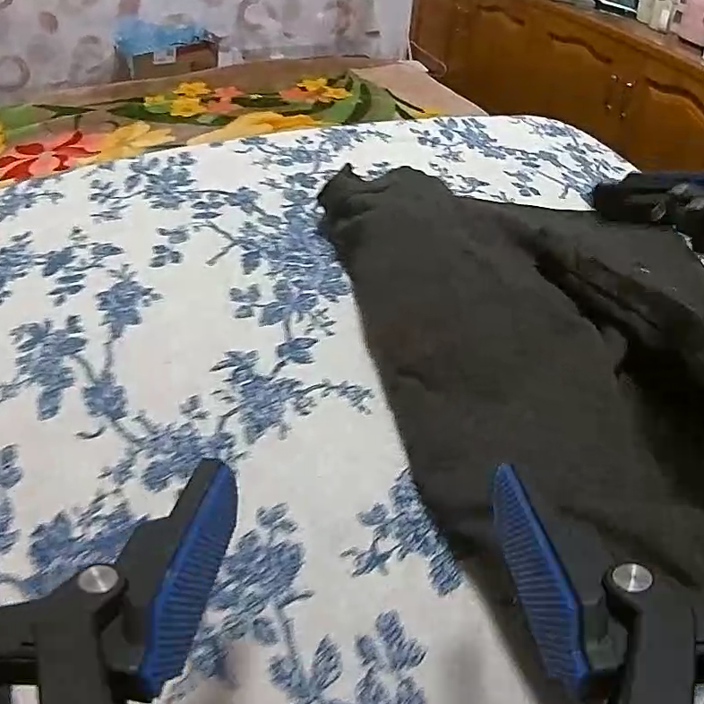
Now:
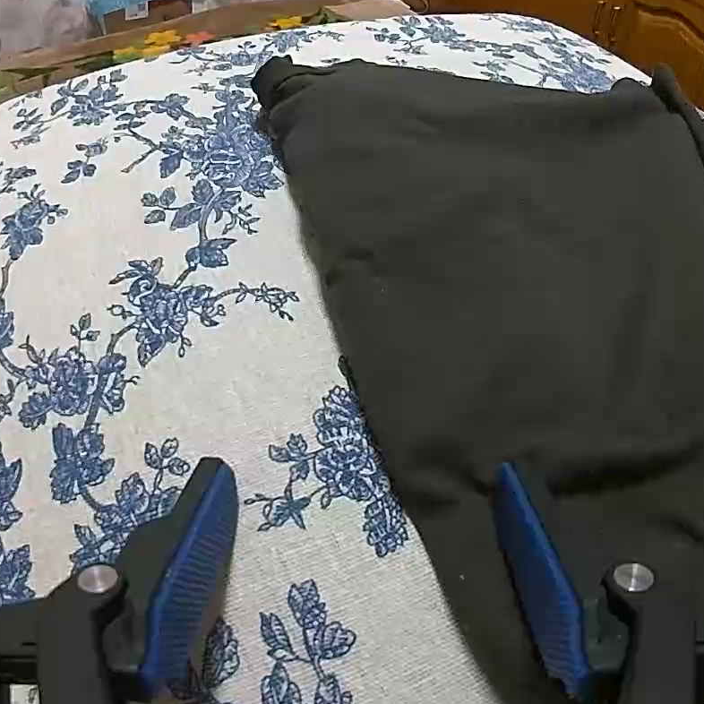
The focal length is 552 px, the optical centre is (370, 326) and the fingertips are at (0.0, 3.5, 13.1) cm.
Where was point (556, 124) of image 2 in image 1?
[579, 247]
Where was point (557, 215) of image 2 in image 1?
[576, 329]
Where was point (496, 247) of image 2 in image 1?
[526, 357]
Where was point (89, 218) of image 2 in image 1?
[182, 305]
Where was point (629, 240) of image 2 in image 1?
[633, 354]
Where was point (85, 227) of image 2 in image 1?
[180, 314]
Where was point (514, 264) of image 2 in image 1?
[544, 377]
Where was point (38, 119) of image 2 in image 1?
[114, 194]
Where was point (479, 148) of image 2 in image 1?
[517, 270]
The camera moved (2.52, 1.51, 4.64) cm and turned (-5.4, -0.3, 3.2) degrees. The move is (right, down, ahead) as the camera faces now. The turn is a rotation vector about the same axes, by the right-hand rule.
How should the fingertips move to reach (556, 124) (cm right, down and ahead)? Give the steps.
Match in image 1: (579, 247)
Lens distortion: too large to triangulate
Estimated depth ~ 21.9 cm
Right of the camera ~ 8.1 cm
Down from the camera ~ -8.8 cm
Offset = (right, down, depth) - fingertips = (8.1, -8.8, 21.9) - (0.0, 3.5, 13.1) = (8.1, -12.3, 8.8) cm
Between the fingers? no
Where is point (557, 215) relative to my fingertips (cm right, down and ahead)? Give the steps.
Match in image 1: (576, 329)
Lens distortion: too large to triangulate
Estimated depth ~ 18.1 cm
Right of the camera ~ 6.5 cm
Down from the camera ~ -3.9 cm
Offset = (right, down, depth) - fingertips = (6.5, -3.9, 18.1) - (0.0, 3.5, 13.1) = (6.5, -7.4, 5.0) cm
Between the fingers? no
